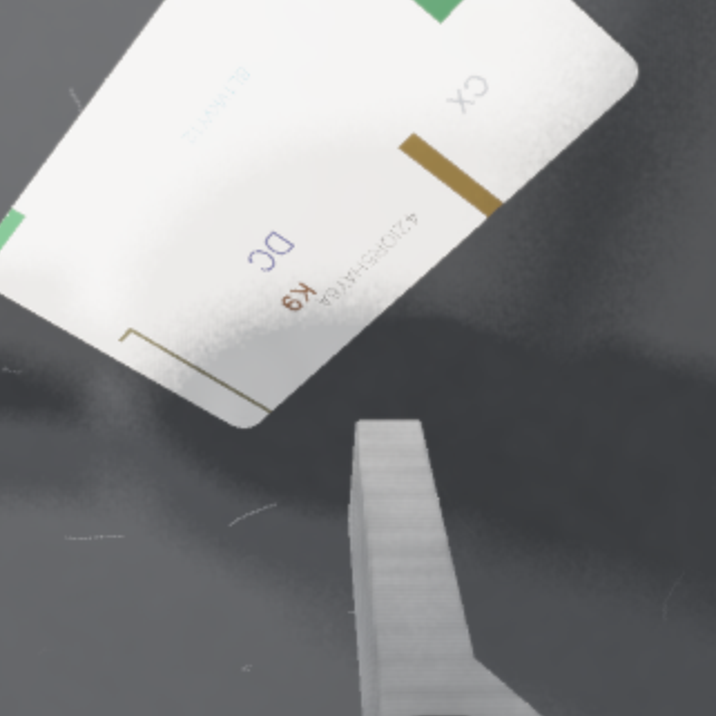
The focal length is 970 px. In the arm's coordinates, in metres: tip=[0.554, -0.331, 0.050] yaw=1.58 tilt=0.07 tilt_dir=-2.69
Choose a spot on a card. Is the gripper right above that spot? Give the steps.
Card: at (304, 123)
Spot straight below the gripper: (97, 347)
Gap right in the picture ≈ 0.033 m
Gap up in the picture ≈ 0.042 m
Picture right, in the arm's axes = (cos(yaw), sin(yaw)) = (cos(1.58), sin(1.58)) = (-0.009, 1.000)
Picture up, in the arm's axes = (-sin(yaw), cos(yaw)) = (-1.000, -0.009)
Move = gap right × picture right + gap up × picture up = 0.033 × (-0.009, 1.000) + 0.042 × (-1.000, -0.009) = (-0.042, 0.033) m
Target = tip + move = (0.554, -0.331) + (-0.042, 0.033) = (0.512, -0.298) m
Distance to move = √((-0.042)² + 0.033²) = 0.053 m
Lined up (within 0.02 m)? 0.053 ≥ 0.02, so no
